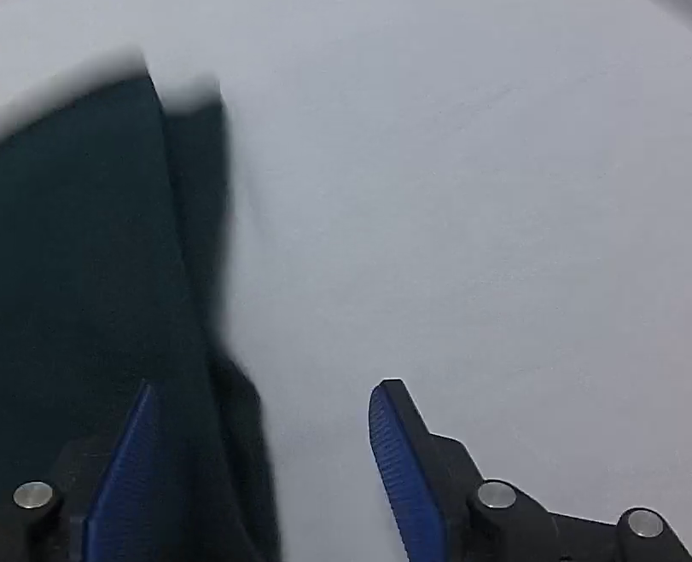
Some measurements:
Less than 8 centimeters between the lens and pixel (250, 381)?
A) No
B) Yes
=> A) No
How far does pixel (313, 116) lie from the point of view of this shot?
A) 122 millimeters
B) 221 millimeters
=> B) 221 millimeters
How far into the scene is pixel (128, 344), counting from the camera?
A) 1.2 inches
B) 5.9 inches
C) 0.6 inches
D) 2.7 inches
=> B) 5.9 inches
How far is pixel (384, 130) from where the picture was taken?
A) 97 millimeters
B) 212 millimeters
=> B) 212 millimeters
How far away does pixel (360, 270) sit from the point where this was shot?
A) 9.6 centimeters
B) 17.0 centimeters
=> B) 17.0 centimeters
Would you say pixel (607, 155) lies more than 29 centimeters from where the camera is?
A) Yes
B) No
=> B) No
